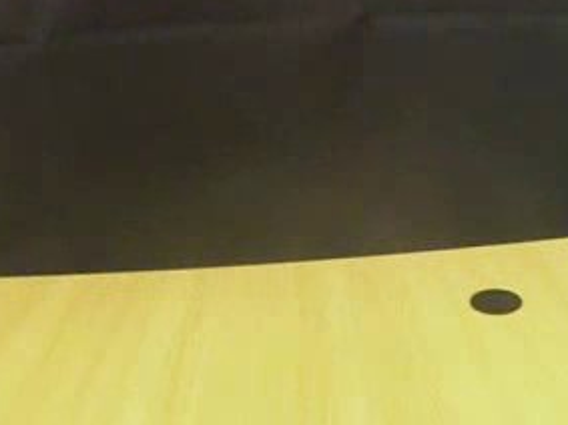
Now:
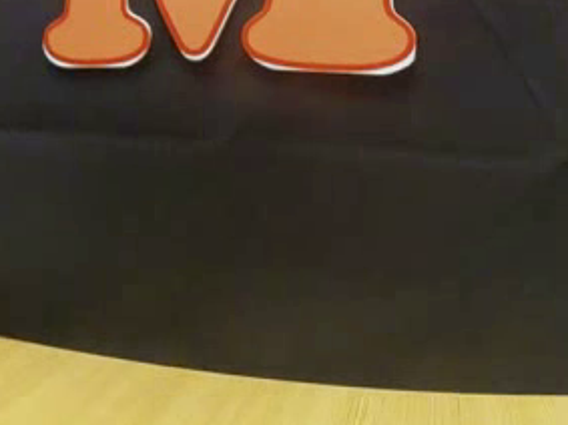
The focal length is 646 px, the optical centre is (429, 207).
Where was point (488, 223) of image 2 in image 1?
[294, 89]
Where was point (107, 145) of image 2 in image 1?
out of view
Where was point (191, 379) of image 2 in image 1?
[51, 284]
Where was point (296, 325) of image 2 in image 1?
[135, 213]
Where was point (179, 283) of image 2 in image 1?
[24, 190]
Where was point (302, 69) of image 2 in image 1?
out of view
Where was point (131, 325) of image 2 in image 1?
out of view
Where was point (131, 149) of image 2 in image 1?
out of view
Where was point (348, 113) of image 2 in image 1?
out of view
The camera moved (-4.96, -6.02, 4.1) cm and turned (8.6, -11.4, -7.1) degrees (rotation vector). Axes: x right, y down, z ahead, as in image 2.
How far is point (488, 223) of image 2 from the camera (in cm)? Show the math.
In image 1: (294, 89)
Lens distortion: too large to triangulate
Depth by eye ≈ 59.0 cm
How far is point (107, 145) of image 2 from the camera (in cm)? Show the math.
In image 1: out of view, so can't triangulate
Depth by eye ≈ 56.5 cm
